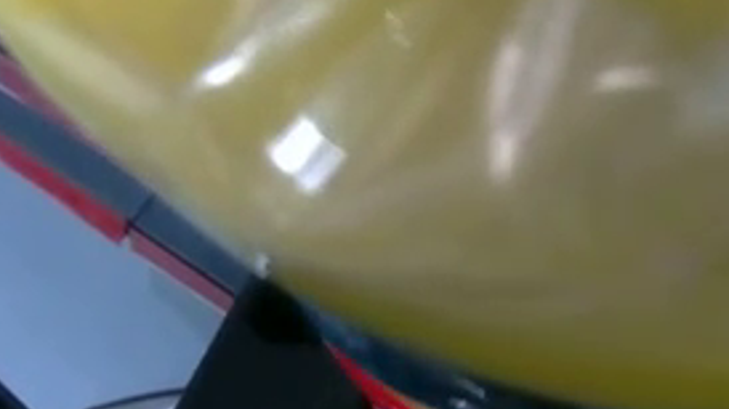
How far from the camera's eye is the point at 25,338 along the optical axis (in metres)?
1.30

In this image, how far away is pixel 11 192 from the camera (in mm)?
1361

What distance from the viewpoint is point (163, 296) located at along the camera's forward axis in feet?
4.17

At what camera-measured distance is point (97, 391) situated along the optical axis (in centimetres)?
126.7

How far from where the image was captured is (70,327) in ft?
4.22

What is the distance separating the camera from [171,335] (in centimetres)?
126.0
